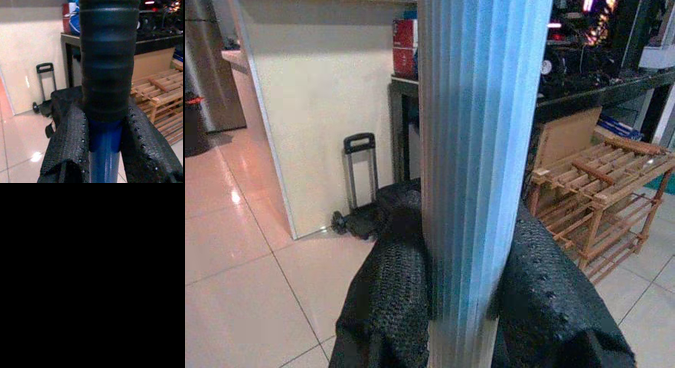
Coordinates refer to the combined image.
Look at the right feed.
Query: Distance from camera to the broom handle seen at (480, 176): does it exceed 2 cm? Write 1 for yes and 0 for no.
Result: 1
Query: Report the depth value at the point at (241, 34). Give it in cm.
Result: 100.2
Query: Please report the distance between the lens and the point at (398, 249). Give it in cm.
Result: 7.1
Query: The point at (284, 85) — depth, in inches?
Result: 44.1
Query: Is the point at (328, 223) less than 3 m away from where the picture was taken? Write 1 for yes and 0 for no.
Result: 1
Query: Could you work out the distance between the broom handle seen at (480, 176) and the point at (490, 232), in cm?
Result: 1.3
